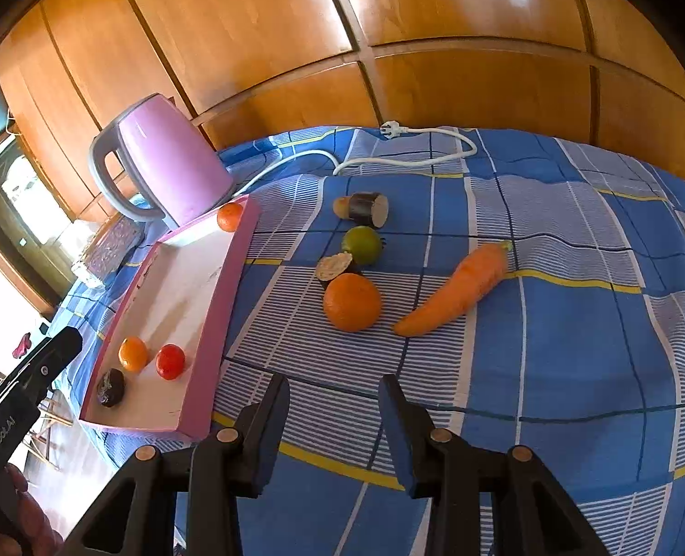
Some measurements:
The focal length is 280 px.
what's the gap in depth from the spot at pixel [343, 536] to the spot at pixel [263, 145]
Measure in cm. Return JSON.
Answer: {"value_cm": 39.2}
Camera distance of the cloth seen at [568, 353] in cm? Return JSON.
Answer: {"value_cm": 13.2}
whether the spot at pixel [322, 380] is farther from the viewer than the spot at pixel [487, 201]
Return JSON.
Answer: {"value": false}
